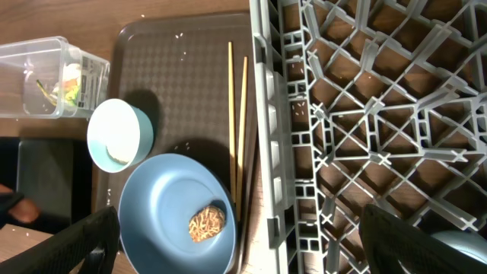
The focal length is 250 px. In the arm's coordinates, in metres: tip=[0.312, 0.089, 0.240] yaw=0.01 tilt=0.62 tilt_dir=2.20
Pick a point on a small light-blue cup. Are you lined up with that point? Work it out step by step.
Small light-blue cup: at (116, 114)
Going straight down, the gripper lands at: (313, 175)
Gap right in the picture ≈ -0.321 m
Gap up in the picture ≈ 0.091 m
Picture right, in the arm's axes = (cos(yaw), sin(yaw)) = (cos(0.01), sin(0.01)) = (1.000, 0.010)
Picture up, in the arm's axes = (-sin(yaw), cos(yaw)) = (-0.010, 1.000)
Move = gap right × picture right + gap up × picture up = -0.321 × (1.000, 0.010) + 0.091 × (-0.010, 1.000) = (-0.322, 0.088) m
Target = tip + move = (0.312, 0.089) + (-0.322, 0.088) = (-0.010, 0.177) m
Distance to move = √((-0.322)² + 0.088²) = 0.334 m
Lined up (within 0.02 m)? 0.334 ≥ 0.02, so no
